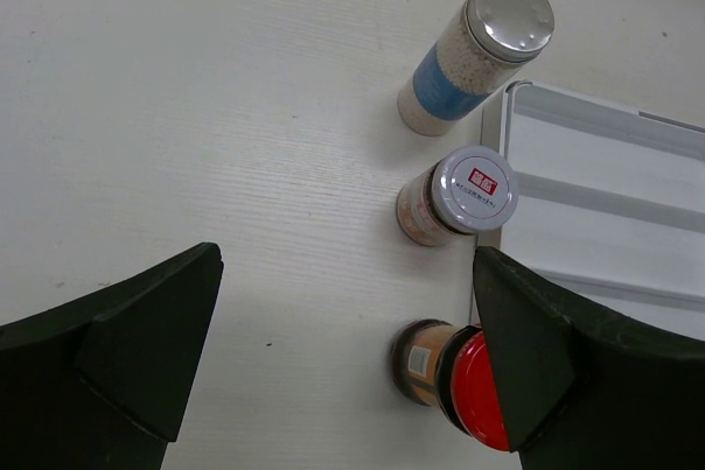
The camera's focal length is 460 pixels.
Tell me which way, left or right, the TCP should go for the tray located at (628, 216). Answer: right
The taller silver-capped jar located at (501, 29) — how far ahead of the fingertips along the approach axis? [cm] Answer: 18.0
Along the gripper's forward direction, how far do the fingertips have left to the tray located at (628, 216)? [cm] Answer: 19.5
Operator check: the taller silver-capped jar located at (501, 29) left or right of TCP? Answer: right
